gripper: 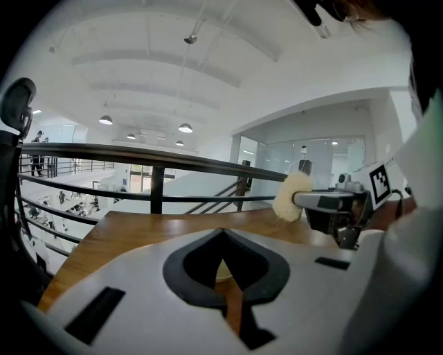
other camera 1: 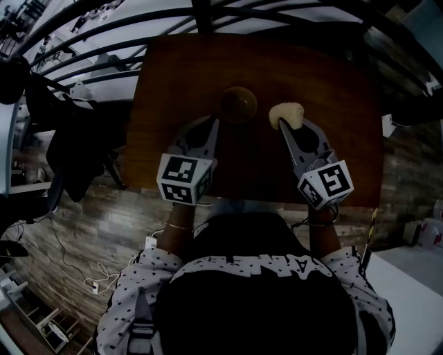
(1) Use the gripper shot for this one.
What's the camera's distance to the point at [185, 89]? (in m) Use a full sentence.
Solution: The camera's distance to the point at [185, 89] comes out to 3.09m.
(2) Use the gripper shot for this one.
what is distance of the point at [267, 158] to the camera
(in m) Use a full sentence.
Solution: Relative to the camera, the point at [267, 158] sits at a depth of 4.29m.
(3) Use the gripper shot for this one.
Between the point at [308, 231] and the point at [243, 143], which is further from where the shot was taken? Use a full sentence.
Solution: Out of the point at [243, 143] and the point at [308, 231], the one further from the camera is the point at [243, 143].
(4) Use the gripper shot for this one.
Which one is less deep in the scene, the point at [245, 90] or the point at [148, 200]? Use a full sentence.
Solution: Between the point at [148, 200] and the point at [245, 90], the nearer to the camera turns out to be the point at [148, 200].
